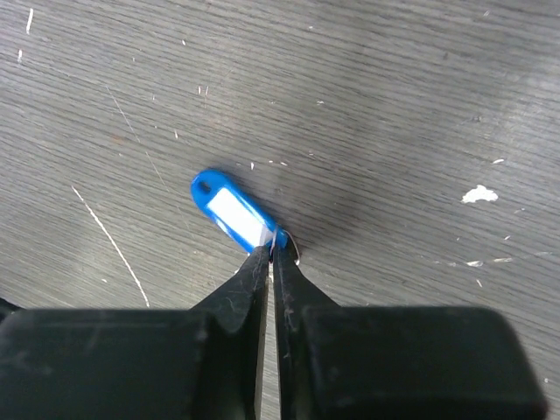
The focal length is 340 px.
- Assess if the spot at pixel (486, 98) is at a larger distance from the camera than the spot at pixel (85, 269). (Y/N)
= N
- closer to camera: the spot at pixel (250, 307) or the spot at pixel (16, 231)?
= spot at pixel (250, 307)
- Work out whether the spot at pixel (471, 139) or the spot at pixel (175, 186) is the more distant one.
= spot at pixel (175, 186)
- Give an estimate of the distance between the spot at pixel (85, 269) and the spot at pixel (486, 98). I need it in millimeters.
= 216
- Work out how far the spot at pixel (114, 220) is from the camera's viewpoint. I need it in millimeters.
= 177
- how far the spot at pixel (16, 231) from the spot at pixel (250, 307)
I need it in millimeters.
= 196
